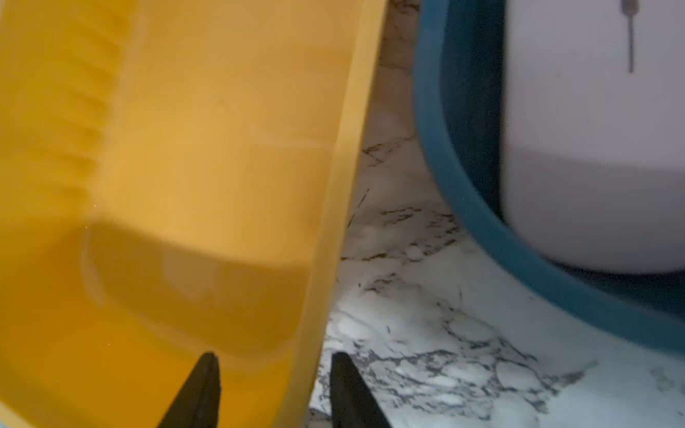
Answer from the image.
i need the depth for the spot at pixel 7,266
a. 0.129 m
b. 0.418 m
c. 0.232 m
a
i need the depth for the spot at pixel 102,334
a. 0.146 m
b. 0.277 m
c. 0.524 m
a
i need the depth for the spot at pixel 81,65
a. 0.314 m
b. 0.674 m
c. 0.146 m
c
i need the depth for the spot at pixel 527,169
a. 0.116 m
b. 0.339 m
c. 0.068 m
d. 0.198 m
a
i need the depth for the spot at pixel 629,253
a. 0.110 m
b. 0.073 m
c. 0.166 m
a
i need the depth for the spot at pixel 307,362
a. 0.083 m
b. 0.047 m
a
